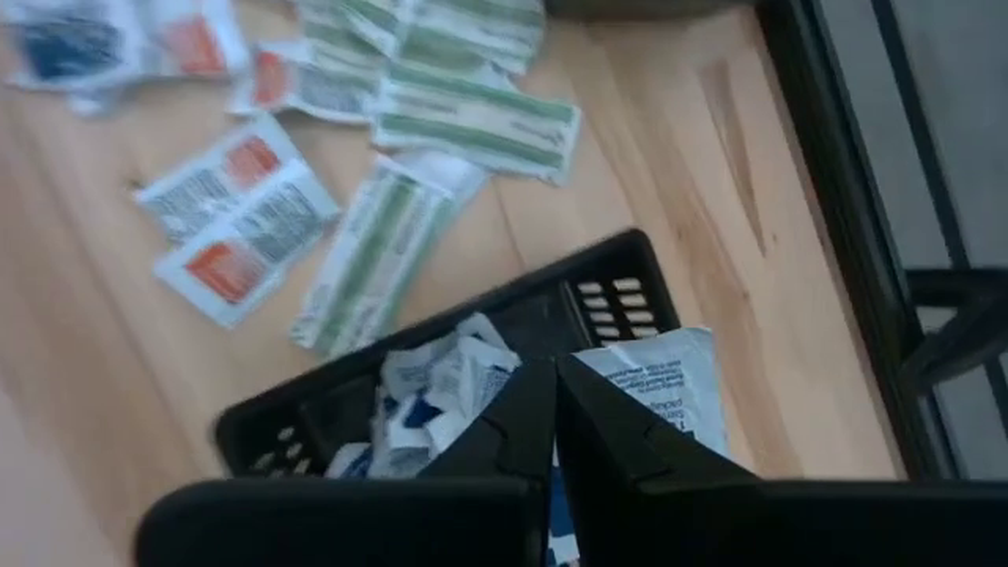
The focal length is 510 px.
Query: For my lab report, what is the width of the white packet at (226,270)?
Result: 3.2 cm.
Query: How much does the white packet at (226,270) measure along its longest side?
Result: 6.4 cm.
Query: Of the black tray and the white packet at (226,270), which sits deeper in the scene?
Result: The black tray.
